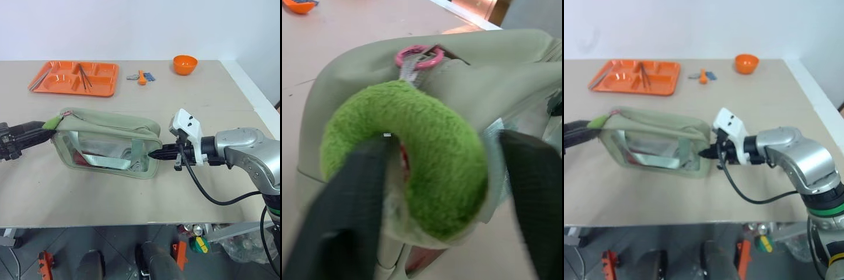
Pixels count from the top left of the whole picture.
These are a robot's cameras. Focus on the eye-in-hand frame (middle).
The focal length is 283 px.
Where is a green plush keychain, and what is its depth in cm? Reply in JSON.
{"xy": [419, 147], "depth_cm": 8.8}
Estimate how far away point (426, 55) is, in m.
0.13
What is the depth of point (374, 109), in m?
0.10
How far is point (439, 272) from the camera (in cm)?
21.9
